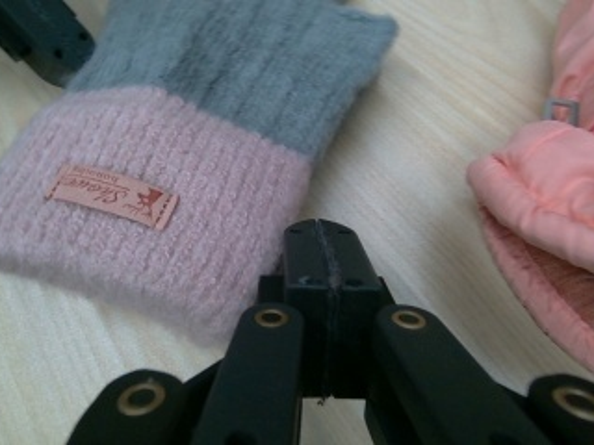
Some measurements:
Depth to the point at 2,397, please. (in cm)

About 11.6 cm from the camera.

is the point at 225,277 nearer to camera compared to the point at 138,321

Yes

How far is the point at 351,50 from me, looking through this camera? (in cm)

Estimated at 14.1 cm.

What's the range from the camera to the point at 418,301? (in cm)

Maybe 12.3 cm.

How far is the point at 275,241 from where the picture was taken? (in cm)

That's 9.9 cm.

